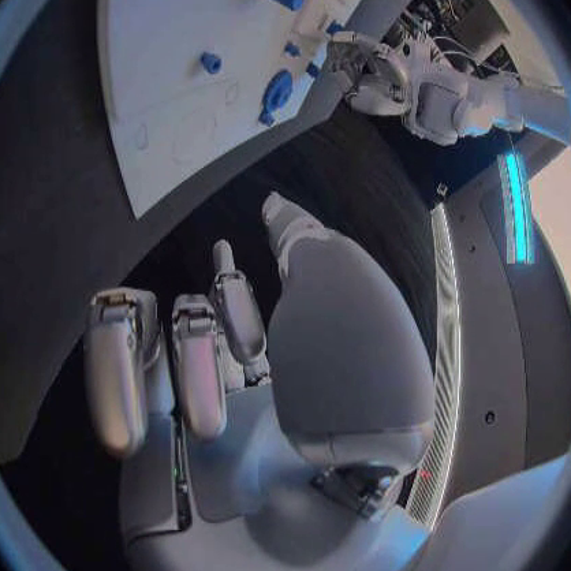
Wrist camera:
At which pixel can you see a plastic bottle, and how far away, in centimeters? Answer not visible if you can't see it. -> not visible
Which lies at the greater depth: point x=124, y=179 or point x=247, y=120? -> Point x=247, y=120
From where this photo was taken, how far away is the board @ x=171, y=101? Answer not visible if you can't see it. -> Approximately 10.9 cm
